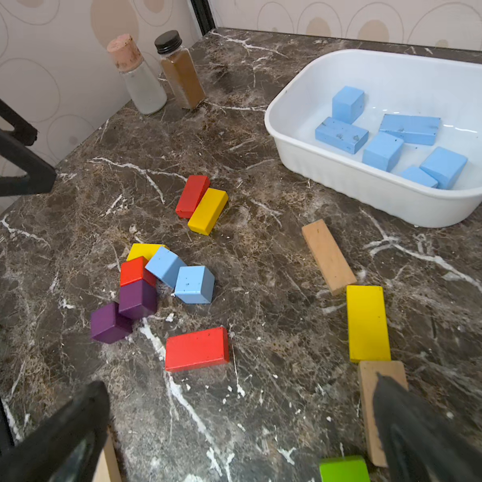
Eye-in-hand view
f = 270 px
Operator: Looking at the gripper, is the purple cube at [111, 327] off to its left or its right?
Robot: Left.
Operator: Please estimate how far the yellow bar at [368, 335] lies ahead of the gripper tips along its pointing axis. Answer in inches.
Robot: 4.1 inches.
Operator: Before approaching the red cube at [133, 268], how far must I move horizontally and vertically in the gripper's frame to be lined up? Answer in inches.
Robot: Left by 4.9 inches, down by 3.2 inches.
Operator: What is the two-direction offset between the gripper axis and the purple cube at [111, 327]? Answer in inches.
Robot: Left by 5.3 inches, down by 4.5 inches.
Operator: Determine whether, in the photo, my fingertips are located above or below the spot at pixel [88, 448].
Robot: Above.
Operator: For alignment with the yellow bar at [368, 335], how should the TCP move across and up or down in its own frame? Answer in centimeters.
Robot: Right by 10.5 centimeters, down by 7.9 centimeters.
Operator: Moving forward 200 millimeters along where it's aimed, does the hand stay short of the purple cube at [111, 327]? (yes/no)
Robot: No.
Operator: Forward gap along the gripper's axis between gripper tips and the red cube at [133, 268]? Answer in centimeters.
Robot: 20.2 centimeters.
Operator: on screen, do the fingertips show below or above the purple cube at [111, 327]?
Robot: Below.
